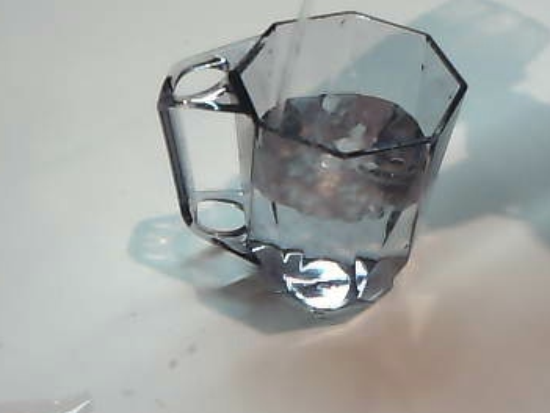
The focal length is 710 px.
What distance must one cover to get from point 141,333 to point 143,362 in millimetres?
13

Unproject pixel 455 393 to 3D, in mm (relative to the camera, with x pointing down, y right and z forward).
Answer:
(72, 70, 279)

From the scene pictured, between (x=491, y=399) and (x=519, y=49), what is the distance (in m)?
0.237

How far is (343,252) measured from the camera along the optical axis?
280 mm

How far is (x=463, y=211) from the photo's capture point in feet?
1.120

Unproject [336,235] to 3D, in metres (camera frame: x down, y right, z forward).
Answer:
(0.011, 0.023, 0.273)

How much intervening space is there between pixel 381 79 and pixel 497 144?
12.3 centimetres

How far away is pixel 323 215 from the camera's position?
10.44 inches

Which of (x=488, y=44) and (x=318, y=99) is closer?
(x=318, y=99)

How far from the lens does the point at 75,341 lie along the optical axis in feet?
0.949

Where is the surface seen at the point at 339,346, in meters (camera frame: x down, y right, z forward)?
(0.057, 0.026, 0.291)

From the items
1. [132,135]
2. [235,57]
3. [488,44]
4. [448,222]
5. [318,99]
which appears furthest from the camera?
[488,44]

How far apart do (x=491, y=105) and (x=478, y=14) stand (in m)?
0.090

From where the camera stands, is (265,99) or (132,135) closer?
(265,99)

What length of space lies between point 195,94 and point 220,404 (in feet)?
0.386

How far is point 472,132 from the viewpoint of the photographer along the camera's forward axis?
0.380 m

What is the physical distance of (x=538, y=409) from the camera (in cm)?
27.6

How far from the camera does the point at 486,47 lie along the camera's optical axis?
431 millimetres

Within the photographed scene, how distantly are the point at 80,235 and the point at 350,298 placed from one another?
126mm

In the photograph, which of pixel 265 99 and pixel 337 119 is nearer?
pixel 265 99

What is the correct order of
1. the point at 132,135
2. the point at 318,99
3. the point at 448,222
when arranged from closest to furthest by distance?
1. the point at 318,99
2. the point at 448,222
3. the point at 132,135

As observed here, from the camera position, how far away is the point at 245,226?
0.297 m

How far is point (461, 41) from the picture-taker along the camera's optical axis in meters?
0.435
